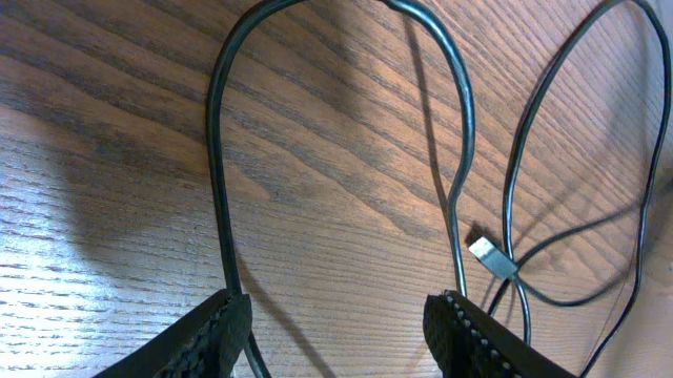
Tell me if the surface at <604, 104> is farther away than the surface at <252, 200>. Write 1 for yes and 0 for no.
1
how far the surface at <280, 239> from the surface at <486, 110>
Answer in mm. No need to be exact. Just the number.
135
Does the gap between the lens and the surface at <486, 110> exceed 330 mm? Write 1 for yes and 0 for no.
0
